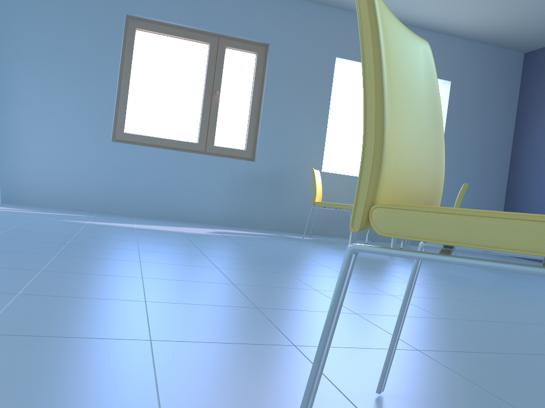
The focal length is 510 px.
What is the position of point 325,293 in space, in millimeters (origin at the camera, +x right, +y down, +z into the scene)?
(218, 364, 2066)

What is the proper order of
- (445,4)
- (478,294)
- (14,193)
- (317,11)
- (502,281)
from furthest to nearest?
(317,11) > (445,4) > (14,193) > (502,281) > (478,294)

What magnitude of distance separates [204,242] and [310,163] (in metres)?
2.41

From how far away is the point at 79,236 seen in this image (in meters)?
2.94

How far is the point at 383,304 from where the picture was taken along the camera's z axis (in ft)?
6.46

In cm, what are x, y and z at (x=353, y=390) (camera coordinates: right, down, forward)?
(16, 37, 101)

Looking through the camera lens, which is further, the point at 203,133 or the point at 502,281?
the point at 203,133

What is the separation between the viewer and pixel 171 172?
16.9 ft

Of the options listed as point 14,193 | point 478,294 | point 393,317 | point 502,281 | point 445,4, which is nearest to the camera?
point 393,317

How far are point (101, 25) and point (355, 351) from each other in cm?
459

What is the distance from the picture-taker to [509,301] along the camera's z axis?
246cm

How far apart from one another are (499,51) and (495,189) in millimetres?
1676

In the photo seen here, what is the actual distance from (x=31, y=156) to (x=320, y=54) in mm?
3123

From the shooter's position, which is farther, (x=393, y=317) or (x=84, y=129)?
(x=84, y=129)

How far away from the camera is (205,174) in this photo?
207 inches

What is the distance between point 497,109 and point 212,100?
11.4ft

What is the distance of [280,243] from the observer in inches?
159

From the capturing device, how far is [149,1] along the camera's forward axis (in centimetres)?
503

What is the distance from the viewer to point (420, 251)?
0.62 metres

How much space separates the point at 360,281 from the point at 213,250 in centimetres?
97

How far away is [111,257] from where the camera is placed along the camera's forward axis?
7.63 feet

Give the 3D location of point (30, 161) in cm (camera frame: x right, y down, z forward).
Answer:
(-229, -40, 480)

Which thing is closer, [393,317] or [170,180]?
[393,317]
